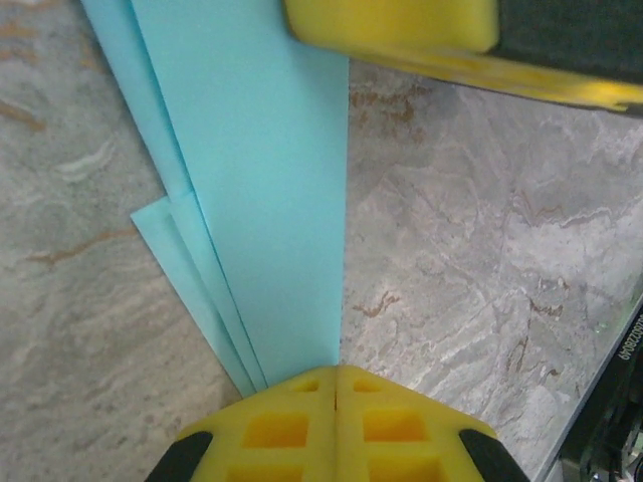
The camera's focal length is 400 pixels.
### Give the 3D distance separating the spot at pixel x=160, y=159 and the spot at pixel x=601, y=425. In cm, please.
26.9 cm

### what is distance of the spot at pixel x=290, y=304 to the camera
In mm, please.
84 mm

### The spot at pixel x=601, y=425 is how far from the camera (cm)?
22.1 cm

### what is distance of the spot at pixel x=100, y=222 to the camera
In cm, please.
6.0 cm

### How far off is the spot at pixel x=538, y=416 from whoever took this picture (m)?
0.183 m

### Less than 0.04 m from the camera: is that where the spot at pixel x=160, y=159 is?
nope

